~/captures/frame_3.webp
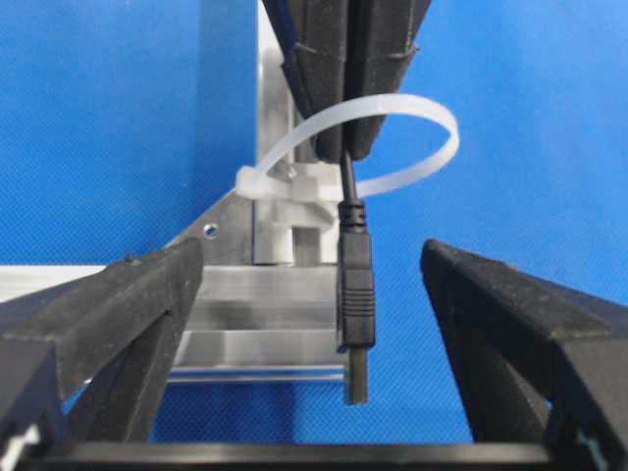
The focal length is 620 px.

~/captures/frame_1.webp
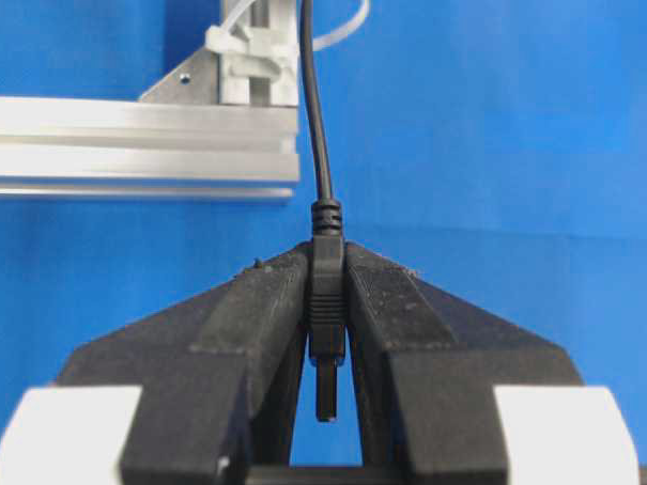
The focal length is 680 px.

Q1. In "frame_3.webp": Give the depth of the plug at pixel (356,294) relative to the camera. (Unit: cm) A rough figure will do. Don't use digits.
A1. Fourteen centimetres

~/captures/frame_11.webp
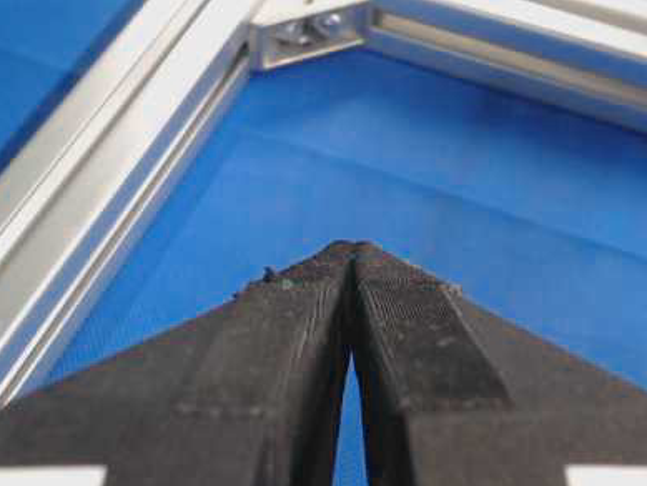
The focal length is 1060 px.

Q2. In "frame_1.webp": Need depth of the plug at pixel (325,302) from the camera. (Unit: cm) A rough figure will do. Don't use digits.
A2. Fourteen centimetres

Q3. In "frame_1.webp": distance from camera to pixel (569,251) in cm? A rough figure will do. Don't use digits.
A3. Twenty-nine centimetres

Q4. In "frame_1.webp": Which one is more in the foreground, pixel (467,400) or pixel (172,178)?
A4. Pixel (467,400)

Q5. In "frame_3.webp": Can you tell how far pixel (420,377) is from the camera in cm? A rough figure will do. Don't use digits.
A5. Twenty centimetres

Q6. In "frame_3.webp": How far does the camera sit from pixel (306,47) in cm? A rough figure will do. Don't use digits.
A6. Fourteen centimetres

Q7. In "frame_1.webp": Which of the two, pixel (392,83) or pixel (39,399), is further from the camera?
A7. Pixel (392,83)

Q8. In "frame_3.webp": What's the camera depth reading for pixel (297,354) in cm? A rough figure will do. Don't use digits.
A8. Seventeen centimetres

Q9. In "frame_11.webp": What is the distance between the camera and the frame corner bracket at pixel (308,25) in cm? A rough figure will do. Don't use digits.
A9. Thirty-three centimetres

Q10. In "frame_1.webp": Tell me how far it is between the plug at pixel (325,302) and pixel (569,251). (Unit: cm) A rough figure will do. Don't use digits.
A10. Nineteen centimetres

